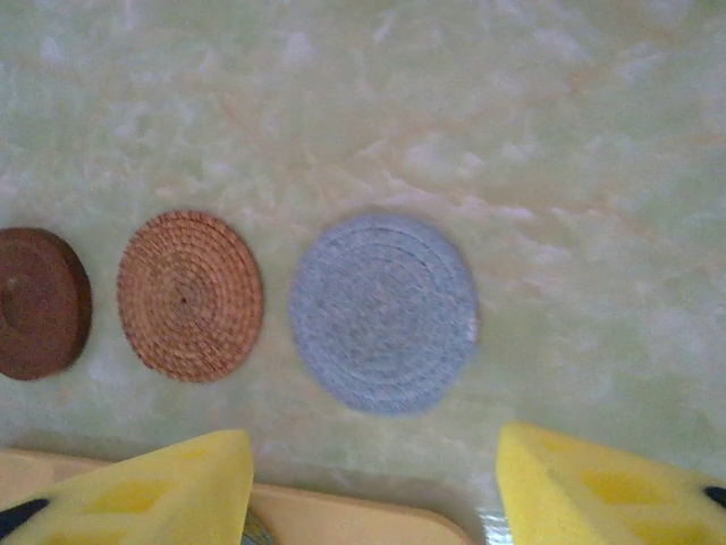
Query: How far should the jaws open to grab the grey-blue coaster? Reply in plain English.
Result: To fit around the grey-blue coaster, the fingers should spread 10.3 cm.
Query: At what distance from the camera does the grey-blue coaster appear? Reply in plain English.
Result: Relative to the camera, the grey-blue coaster sits at a depth of 23.7 cm.
